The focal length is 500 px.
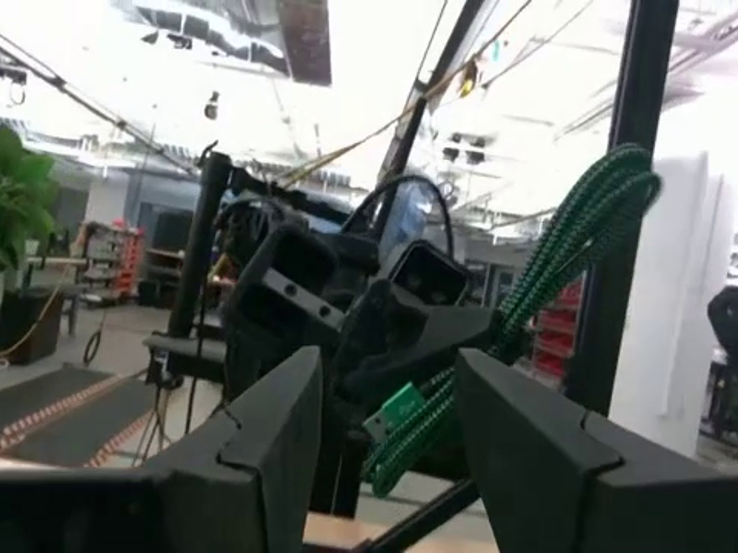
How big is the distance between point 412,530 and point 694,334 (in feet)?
13.020

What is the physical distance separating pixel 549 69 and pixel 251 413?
4167mm

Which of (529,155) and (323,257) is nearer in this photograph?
(323,257)

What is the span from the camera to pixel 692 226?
3700 mm

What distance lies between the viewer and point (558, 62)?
3611 mm

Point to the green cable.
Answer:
(572, 248)

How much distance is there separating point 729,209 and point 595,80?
134.2cm

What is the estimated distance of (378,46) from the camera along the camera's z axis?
3.518 m

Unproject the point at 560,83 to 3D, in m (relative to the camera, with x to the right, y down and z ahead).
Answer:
(1.454, -1.472, 3.863)

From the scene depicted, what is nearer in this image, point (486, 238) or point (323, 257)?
point (323, 257)

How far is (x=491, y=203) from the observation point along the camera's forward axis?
16.267 ft

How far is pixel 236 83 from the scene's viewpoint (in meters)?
4.839

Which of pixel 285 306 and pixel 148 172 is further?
pixel 148 172

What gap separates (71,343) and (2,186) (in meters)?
4.513

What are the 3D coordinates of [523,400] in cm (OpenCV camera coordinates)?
(2.4, 2.0, 8.0)

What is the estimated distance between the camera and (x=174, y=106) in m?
4.870

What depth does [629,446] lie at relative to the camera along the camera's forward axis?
0.214 ft

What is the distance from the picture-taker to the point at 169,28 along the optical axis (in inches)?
136.38
